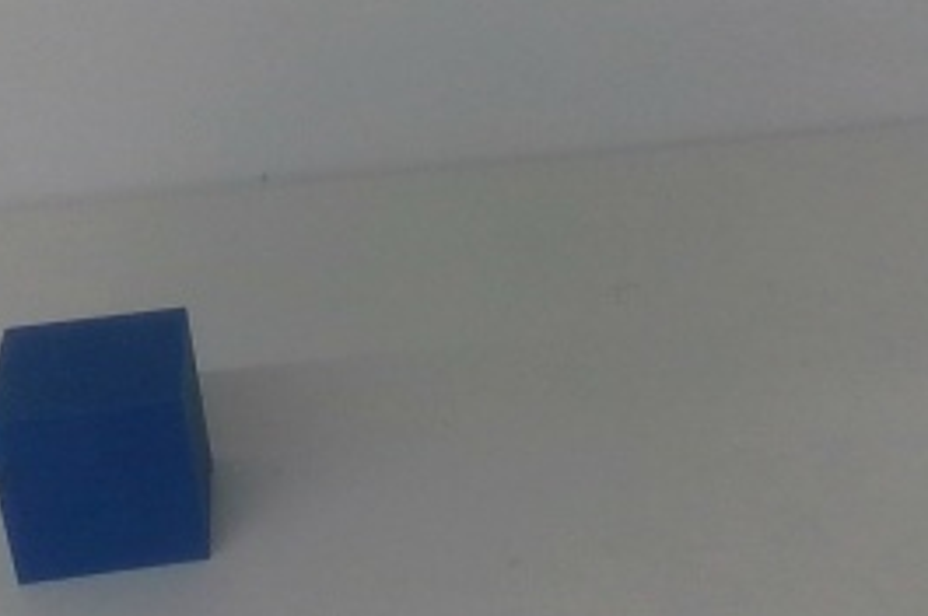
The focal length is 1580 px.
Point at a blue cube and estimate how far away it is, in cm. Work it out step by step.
Pixel: (99, 453)
Edges: (80, 321), (114, 571)
Span in the image = √((114 − 80)² + (571 − 321)²) = 252 px
Real span ≈ 6.8 cm
Depth = focal length × real span ÷ span in the image = 1580 × 6.8 ÷ 252 = 42.6 cm
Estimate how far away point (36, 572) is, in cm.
41.8
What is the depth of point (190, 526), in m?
0.42
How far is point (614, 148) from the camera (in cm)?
64.3
